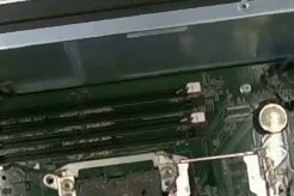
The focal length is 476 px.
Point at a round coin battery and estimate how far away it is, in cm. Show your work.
Pixel: (270, 116)
Endpoints: (255, 117), (288, 117)
Size in pixels = 288 - 255 = 33 px
Real size ≈ 2.3 cm
Depth = focal length × real size / size in pixels = 476 × 2.3 / 33 = 33.2 cm
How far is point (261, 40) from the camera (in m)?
0.276
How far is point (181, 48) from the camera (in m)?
0.275
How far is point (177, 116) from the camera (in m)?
0.332
